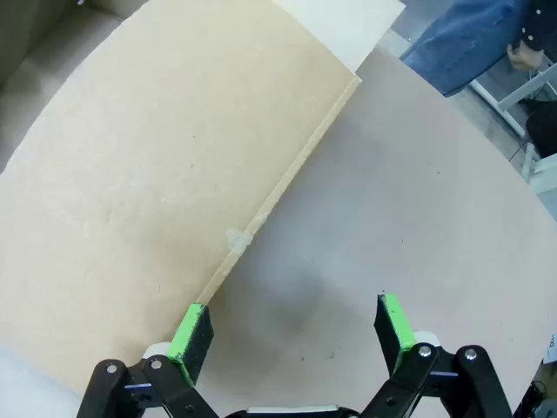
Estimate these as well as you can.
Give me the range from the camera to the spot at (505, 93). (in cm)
About 135.5 centimeters from the camera.
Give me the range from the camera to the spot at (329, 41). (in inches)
It's about 7.4 inches away.
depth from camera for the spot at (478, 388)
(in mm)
70 millimeters or so.
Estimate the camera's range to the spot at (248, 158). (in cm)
The camera is 15.1 centimeters from the spot at (248, 158).
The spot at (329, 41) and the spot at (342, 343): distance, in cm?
The distance is about 23.9 centimeters.
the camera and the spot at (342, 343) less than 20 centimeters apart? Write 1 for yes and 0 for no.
0
